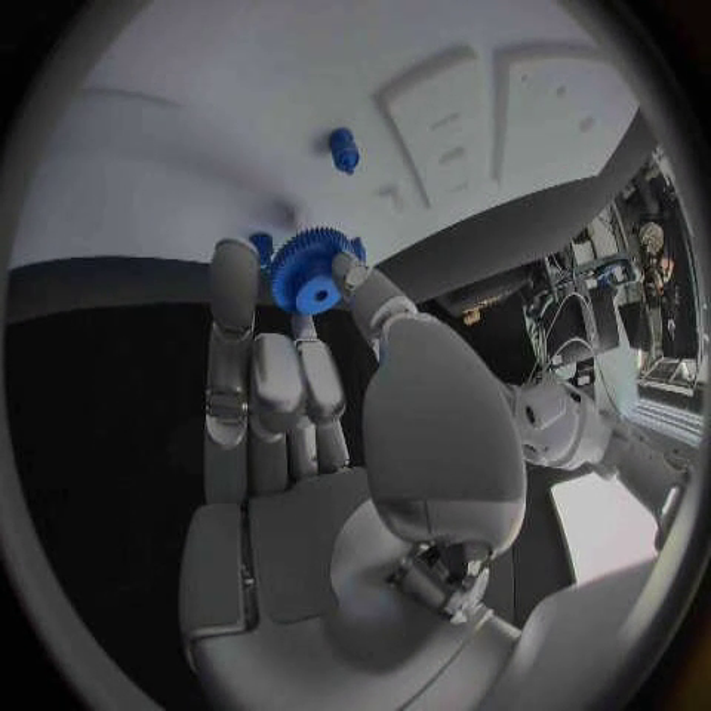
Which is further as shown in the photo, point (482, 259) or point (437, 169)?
point (482, 259)

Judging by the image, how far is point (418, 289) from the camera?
467 mm

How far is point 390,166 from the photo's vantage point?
10.8 cm

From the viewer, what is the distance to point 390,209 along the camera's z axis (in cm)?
15.2

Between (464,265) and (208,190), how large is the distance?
42.8 cm

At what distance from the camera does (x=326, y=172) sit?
0.10 metres

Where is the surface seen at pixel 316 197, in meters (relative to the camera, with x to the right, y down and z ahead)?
(-0.023, -0.087, 0.121)

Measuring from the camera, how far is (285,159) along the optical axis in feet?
0.28

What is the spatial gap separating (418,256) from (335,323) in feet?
2.31

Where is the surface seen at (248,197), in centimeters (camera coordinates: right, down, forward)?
(-6.4, -7.9, 10.0)

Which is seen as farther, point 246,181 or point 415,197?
point 415,197

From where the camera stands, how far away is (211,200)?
8.9 centimetres

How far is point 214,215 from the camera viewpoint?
10.0cm

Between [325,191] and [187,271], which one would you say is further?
[187,271]

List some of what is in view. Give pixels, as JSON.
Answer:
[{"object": "blue toothed gear", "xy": [307, 279]}]

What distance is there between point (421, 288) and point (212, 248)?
1.447ft

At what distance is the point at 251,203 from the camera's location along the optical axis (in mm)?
105

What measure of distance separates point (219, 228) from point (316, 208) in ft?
0.23
